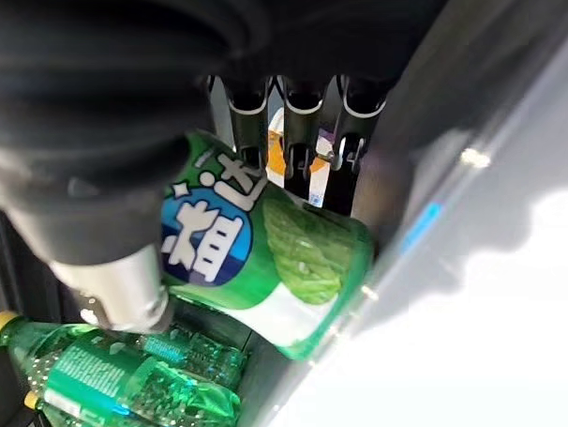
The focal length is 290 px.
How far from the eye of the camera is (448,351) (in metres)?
0.077

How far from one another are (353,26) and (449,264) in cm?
6.0

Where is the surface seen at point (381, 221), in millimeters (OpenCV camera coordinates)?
(39, 3, 120)

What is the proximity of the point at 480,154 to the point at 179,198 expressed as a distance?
8.0 centimetres

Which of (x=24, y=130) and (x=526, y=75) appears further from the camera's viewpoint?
(x=526, y=75)

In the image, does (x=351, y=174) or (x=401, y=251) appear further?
(x=351, y=174)

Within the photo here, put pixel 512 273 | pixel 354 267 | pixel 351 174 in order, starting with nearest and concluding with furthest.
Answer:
pixel 512 273, pixel 354 267, pixel 351 174

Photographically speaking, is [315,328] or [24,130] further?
[315,328]

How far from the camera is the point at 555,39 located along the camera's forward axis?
2.58 inches

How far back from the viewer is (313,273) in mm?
90

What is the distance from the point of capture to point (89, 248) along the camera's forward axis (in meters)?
0.066

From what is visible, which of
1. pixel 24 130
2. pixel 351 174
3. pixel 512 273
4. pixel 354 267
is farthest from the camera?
pixel 351 174

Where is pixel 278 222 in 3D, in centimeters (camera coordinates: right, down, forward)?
(-0.2, 0.3, 9.3)

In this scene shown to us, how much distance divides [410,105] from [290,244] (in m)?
0.107

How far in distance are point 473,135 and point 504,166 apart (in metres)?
0.015

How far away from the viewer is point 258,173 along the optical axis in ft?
0.334

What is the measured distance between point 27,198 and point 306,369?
10.7 centimetres

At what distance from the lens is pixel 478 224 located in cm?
7.2

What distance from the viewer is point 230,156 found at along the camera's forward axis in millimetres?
100

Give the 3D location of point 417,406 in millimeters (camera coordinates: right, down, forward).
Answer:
(37, 54, 82)

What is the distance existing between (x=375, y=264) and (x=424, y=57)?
0.129 meters

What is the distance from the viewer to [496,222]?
0.228 ft

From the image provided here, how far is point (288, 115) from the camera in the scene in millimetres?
125
